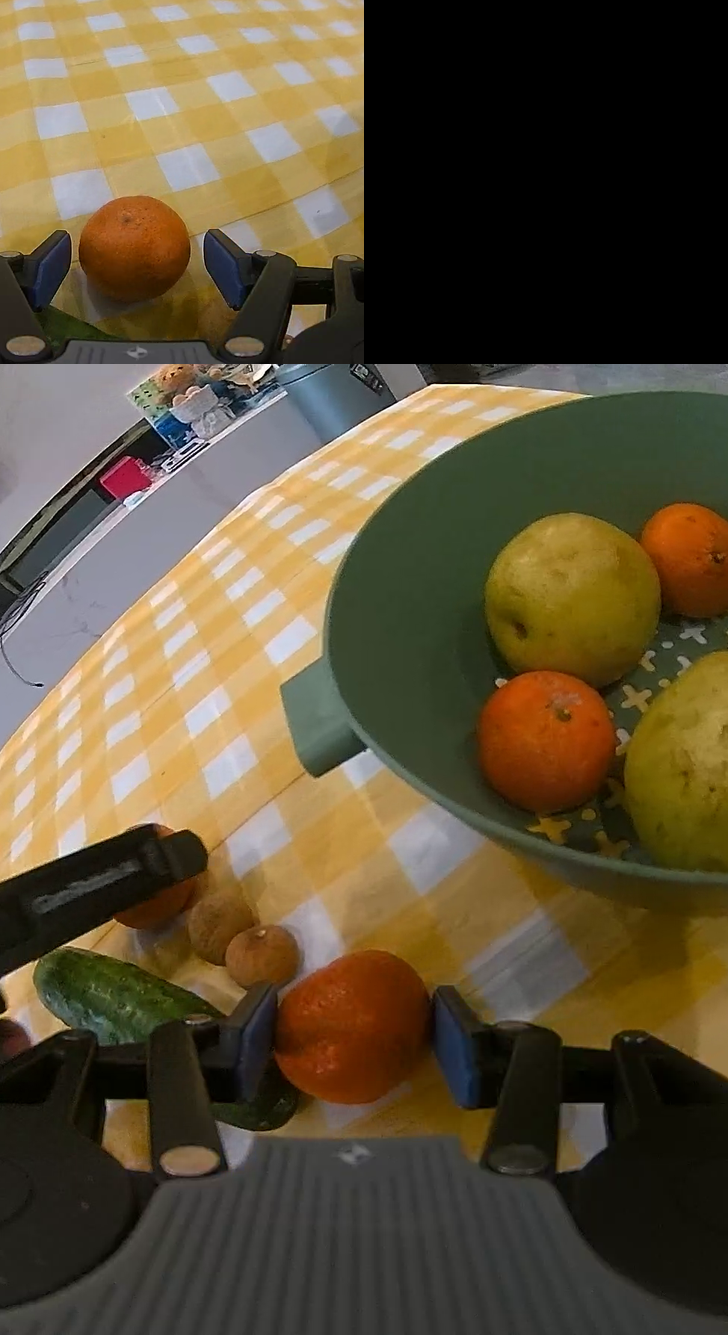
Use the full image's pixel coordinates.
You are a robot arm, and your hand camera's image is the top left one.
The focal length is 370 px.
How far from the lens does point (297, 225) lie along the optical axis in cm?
19.7

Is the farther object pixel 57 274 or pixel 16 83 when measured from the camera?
pixel 16 83

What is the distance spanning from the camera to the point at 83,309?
15.2 cm

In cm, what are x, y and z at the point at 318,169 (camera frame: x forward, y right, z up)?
(22.2, 8.5, 0.6)

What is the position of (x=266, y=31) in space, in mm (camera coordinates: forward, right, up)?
(314, 79, 134)

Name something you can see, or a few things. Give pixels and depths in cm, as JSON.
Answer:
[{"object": "tangerine", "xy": [135, 248], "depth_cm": 14.0}, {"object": "yellow-checked tablecloth", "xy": [85, 96], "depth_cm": 23.3}, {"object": "green cucumber", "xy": [65, 323], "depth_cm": 12.2}]

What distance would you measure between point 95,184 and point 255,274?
0.375ft

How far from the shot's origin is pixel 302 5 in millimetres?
366

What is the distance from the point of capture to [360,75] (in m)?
0.30

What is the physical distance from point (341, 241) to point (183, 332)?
101 mm

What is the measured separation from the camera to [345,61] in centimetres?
30.5

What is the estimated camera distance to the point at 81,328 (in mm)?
124

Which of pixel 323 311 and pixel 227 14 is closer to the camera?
pixel 323 311

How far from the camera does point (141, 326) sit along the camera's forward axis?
0.15 meters

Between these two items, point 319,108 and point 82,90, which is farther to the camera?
point 319,108

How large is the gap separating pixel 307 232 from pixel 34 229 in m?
0.14

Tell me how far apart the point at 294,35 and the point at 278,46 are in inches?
1.32

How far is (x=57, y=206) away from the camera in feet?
0.60
